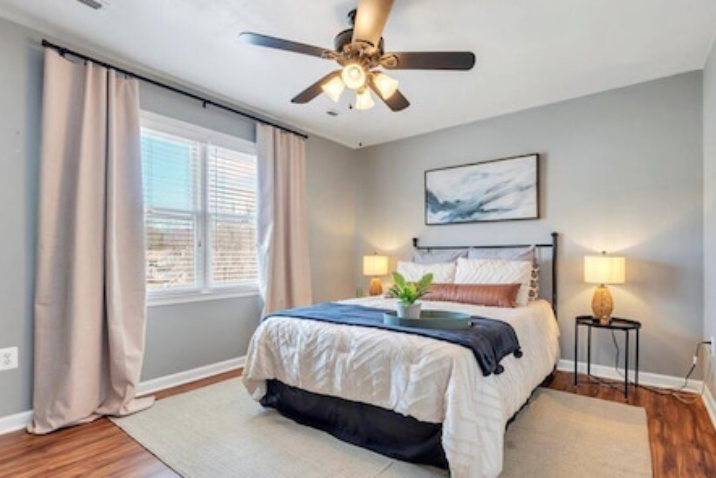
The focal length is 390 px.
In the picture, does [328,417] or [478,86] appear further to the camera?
[478,86]

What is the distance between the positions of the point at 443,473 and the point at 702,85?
3.43 meters

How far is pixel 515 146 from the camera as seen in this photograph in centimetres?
382

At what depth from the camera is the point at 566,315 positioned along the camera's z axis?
343 centimetres

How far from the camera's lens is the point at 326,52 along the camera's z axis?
2.15m

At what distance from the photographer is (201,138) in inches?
141

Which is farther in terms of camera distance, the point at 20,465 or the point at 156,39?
the point at 156,39

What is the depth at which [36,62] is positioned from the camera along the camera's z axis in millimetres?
2706

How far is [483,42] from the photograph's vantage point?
265 cm

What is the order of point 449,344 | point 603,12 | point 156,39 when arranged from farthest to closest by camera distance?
1. point 156,39
2. point 603,12
3. point 449,344

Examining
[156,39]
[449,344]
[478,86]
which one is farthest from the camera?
[478,86]

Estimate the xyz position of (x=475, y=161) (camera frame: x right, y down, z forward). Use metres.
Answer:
(1.28, -0.83, 4.10)

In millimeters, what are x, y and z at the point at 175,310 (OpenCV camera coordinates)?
(-1541, 617, 3382)

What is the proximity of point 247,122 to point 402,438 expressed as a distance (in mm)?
3201

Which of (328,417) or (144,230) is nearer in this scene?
(328,417)

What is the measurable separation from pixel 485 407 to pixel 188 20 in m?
2.85

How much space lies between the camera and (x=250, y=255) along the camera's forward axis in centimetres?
400

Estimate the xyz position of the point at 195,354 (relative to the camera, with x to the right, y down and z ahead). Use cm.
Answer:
(-143, 103, 350)

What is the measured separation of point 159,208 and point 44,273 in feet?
3.10

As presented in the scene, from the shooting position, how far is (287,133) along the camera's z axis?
13.7 feet

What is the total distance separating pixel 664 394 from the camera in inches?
109

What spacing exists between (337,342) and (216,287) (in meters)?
1.87

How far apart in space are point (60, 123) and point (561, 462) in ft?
12.0
